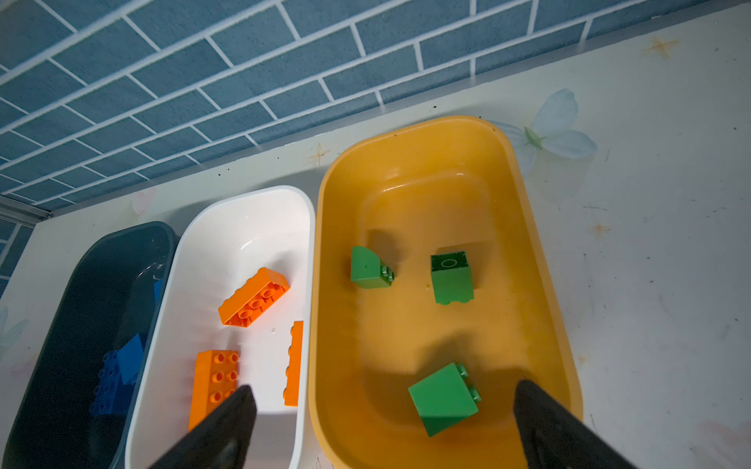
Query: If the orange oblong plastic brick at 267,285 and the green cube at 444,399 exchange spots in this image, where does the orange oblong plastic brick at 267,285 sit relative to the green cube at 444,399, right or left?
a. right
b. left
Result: a. right
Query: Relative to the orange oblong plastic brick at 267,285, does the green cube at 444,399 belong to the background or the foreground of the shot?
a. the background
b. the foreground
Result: b. the foreground
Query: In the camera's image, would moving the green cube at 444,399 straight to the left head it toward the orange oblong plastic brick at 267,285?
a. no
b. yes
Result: b. yes
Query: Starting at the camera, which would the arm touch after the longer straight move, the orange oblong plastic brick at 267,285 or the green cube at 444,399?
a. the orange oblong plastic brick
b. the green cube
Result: a. the orange oblong plastic brick
